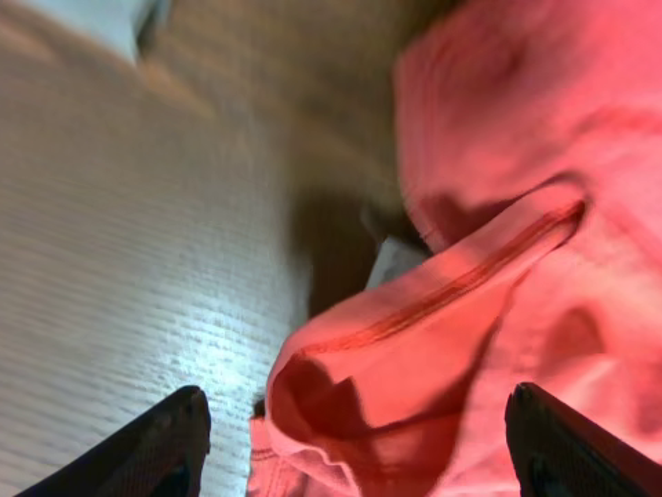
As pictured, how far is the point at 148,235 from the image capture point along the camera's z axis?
0.18 metres

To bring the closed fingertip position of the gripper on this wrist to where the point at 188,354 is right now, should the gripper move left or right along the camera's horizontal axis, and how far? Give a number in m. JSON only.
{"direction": "left", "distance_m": 0.063}

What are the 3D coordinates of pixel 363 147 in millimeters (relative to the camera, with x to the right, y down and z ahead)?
(13, -40, 177)

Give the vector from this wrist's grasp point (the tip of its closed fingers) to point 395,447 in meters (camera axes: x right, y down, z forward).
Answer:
(0.019, 0.041, 0.072)

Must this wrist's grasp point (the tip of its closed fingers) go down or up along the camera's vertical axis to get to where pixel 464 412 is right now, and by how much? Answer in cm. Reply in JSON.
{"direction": "down", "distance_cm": 2.7}

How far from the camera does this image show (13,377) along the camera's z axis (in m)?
0.18

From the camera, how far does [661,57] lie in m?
0.16

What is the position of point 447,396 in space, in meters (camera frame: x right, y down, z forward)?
(0.045, 0.057, 0.168)

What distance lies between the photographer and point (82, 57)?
168 millimetres

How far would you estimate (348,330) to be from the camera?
152 millimetres

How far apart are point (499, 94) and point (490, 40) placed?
20mm

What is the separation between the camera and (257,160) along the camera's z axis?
17.6cm

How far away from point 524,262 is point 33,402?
20.5cm

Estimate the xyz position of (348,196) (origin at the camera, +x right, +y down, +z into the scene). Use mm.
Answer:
(7, -21, 180)

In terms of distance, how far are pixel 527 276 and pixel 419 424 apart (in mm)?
72

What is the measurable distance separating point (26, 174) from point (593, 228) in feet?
0.72

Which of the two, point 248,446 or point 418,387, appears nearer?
point 418,387

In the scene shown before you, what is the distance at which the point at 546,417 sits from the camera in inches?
3.11

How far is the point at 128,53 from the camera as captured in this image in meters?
0.16

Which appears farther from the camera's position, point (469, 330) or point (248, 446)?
point (248, 446)

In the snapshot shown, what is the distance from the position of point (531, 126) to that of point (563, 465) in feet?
0.45

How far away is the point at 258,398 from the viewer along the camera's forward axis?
19.1cm

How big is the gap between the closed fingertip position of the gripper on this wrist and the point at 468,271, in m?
0.09

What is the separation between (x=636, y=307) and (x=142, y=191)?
21.4cm
